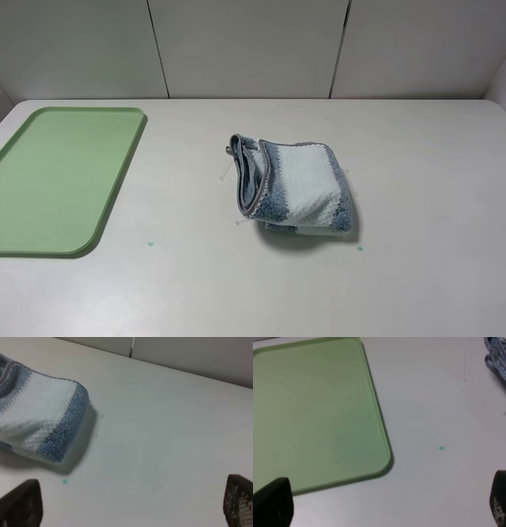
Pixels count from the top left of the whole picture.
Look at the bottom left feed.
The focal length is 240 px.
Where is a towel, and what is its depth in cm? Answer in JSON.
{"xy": [36, 424], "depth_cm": 38.3}
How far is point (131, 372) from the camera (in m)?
0.63
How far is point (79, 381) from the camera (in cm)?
57.5
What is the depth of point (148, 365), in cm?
66.2
